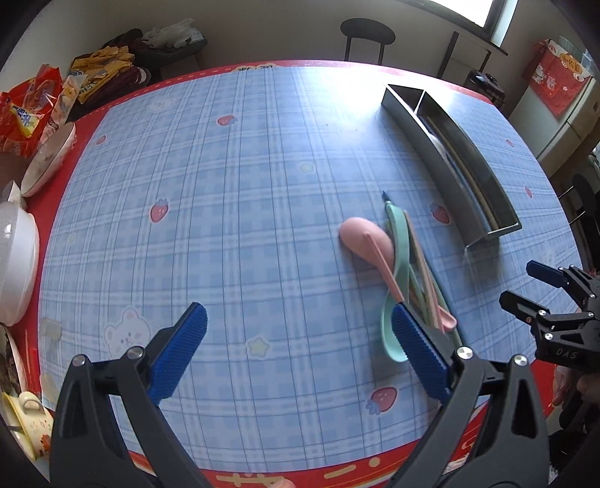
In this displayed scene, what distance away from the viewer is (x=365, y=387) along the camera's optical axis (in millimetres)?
164

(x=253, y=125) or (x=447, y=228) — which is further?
(x=253, y=125)

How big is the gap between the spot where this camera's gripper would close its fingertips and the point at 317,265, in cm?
8.1

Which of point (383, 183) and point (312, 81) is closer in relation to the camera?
point (383, 183)

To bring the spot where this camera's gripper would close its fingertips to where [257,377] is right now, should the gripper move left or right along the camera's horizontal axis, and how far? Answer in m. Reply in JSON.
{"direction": "left", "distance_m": 0.035}

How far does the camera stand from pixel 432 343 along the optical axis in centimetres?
7.2

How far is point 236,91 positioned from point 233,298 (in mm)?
341

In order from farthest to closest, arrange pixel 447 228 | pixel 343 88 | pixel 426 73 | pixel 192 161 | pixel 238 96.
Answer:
pixel 426 73
pixel 343 88
pixel 238 96
pixel 192 161
pixel 447 228

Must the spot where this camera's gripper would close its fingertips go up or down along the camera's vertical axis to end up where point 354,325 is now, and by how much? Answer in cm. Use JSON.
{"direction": "down", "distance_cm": 3.8}

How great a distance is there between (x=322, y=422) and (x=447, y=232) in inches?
9.35

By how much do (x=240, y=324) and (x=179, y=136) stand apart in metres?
0.272

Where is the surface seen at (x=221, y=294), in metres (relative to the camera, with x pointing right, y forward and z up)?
(-0.069, 0.193, -0.047)

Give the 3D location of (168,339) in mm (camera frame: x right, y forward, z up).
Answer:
(-51, 74, -38)

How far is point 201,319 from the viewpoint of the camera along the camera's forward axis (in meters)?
0.105

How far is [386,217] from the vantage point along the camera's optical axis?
0.233 metres

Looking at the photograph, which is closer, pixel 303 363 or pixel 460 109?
pixel 303 363

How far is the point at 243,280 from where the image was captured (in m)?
0.200

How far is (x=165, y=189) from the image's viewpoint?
9.37 inches

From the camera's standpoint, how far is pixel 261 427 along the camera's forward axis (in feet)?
0.479

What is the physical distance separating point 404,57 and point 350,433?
1570 millimetres

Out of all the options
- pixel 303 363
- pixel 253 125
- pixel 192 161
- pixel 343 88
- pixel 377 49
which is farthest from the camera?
pixel 377 49

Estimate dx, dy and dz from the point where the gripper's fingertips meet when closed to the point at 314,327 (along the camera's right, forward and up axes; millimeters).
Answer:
(13, 55, -38)

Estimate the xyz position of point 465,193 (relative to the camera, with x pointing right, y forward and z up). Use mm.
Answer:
(184, 205, 53)

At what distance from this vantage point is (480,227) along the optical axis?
18.9cm

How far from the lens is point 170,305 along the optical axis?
185mm

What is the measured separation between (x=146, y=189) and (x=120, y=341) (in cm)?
18.1

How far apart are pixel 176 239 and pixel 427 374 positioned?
0.233 meters
